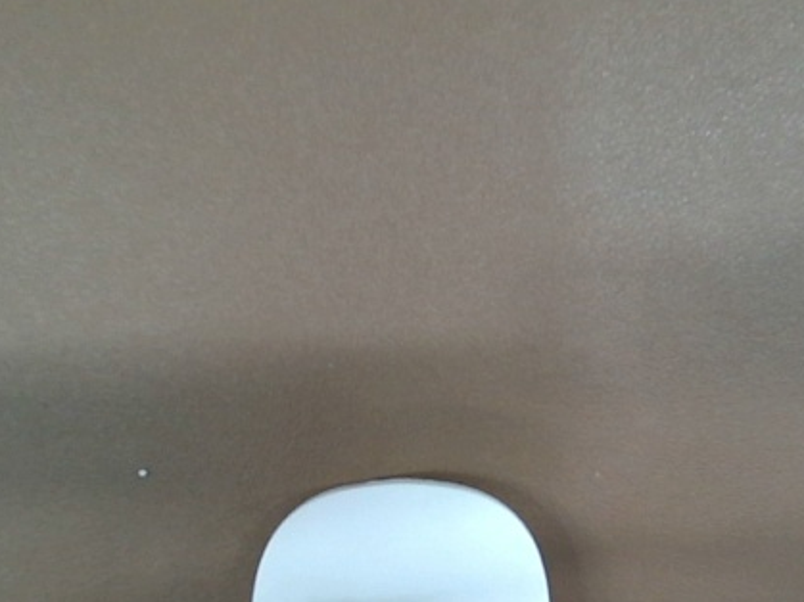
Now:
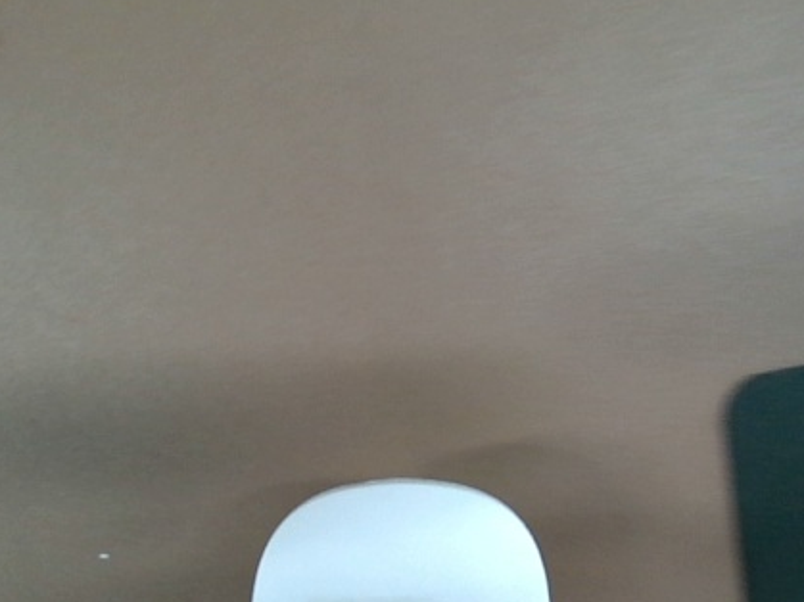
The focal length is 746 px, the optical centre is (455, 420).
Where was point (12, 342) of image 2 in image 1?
[37, 191]
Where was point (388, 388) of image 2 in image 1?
[512, 273]
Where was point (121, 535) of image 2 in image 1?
[164, 448]
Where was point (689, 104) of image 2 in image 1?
out of view
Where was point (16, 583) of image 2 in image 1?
[27, 504]
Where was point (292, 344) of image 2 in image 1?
[395, 210]
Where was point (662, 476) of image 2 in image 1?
out of view
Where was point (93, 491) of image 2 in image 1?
[130, 390]
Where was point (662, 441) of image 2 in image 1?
out of view
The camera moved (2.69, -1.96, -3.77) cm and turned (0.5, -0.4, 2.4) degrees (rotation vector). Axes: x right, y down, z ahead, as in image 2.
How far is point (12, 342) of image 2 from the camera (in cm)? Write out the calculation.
In image 1: (37, 191)
Lens distortion: small
Corrected for the turn = (37, 191) rotated by (-0.5, 0.4, -2.4) degrees = (36, 216)
Shift in y = 216 - 342 = -126 px
Pixels from centre = 216 - 420 = -204 px
Depth = (focal length * move down - pixels from centre * move ahead) / shift = (746 * (-1.96) - (-204) * (-3.77)) / (-126) = (-1462.16 - 769.08) / (-126) = -2231.24 / (-126) = 17.7 cm
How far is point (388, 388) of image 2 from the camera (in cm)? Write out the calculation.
In image 1: (512, 273)
Lens distortion: small
Corrected for the turn = (512, 273) rotated by (-0.5, 0.4, -2.4) degrees = (511, 277)
Shift in x = 511 - 388 = 123 px
Pixels from centre = 511 - 455 = 56 px
Depth = (focal length * move right - pixels from centre * move ahead) / shift = (746 * 2.69 - 56 * (-3.77)) / 123 = (2006.74 - (-211.12)) / 123 = 2217.86 / 123 = 18.0 cm
